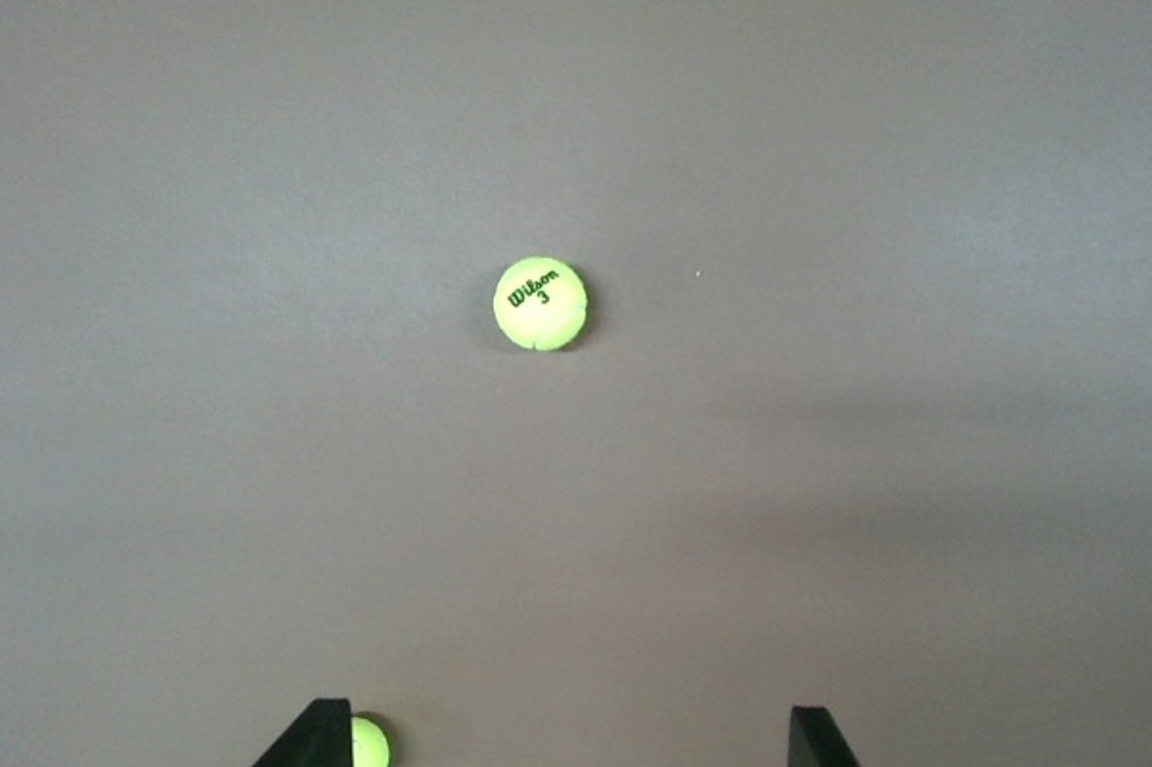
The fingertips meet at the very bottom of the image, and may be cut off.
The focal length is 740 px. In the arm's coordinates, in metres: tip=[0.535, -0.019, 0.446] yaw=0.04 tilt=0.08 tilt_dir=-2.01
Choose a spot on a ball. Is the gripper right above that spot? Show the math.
Ball: pixel (542, 295)
Going straight down, the gripper lands at: (625, 457)
Error right in the image ≈ -0.055 m
Error up in the image ≈ 0.127 m
Image right, in the arm's axes = (cos(yaw), sin(yaw)) = (cos(0.04), sin(0.04)) = (0.999, 0.040)
Image up, in the arm's axes = (-sin(yaw), cos(yaw)) = (-0.040, 0.999)
Move = error right * image right + error up * image up = -0.055 * (0.999, 0.040) + 0.127 * (-0.040, 0.999) = (-0.060, 0.125) m
Target = tip + move = (0.535, -0.019) + (-0.060, 0.125) = (0.475, 0.106) m
Distance to move = sqrt((-0.060)^2 + 0.125^2) = 0.139 m
Lined up (within 0.02 m)? 0.139 >= 0.02, so no
